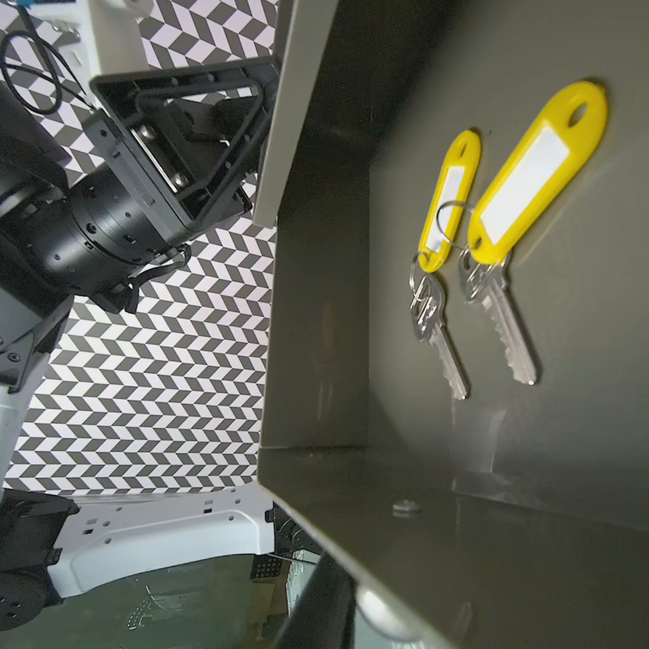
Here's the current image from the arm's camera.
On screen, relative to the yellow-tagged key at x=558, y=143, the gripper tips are lower.
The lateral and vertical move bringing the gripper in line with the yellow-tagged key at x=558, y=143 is 4.0 cm right and 8.7 cm up.
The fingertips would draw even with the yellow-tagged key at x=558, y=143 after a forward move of 3.4 cm.
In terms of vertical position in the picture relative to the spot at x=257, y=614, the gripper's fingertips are further up.
